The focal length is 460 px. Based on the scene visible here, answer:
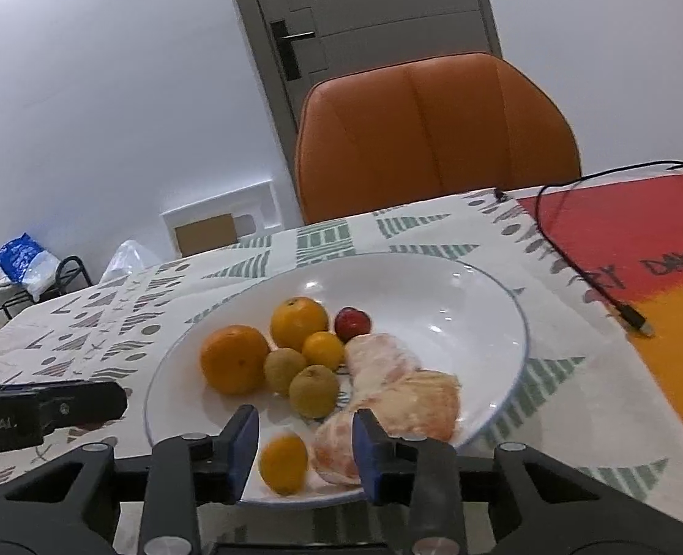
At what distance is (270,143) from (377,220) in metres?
1.258

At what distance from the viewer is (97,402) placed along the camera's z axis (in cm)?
15.0

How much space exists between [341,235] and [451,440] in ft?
1.049

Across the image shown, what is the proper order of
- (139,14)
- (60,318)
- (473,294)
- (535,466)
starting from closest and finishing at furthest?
(535,466)
(473,294)
(60,318)
(139,14)

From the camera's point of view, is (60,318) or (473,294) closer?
(473,294)

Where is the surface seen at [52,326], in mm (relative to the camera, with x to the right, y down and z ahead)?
(-339, 54, 459)

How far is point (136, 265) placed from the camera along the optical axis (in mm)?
1600

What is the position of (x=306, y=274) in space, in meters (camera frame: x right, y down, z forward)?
(-0.025, -0.002, 0.320)

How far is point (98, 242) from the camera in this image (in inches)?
69.02

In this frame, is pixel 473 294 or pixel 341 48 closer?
pixel 473 294

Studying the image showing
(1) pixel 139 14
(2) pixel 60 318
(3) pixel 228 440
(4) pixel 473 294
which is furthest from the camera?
(1) pixel 139 14

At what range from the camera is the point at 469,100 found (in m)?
0.715

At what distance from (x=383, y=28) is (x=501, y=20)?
0.430m

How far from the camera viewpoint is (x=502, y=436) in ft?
0.647

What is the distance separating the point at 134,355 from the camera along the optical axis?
34.1 cm

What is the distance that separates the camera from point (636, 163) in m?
0.900

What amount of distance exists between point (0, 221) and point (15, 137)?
423 mm

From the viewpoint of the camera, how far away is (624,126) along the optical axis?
905mm

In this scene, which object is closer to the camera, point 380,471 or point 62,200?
point 380,471

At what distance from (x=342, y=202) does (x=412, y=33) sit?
1121 mm

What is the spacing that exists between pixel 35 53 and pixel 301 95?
1.128m

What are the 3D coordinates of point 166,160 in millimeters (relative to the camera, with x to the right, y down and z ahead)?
(-665, -461, 1635)

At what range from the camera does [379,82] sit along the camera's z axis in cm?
72.9
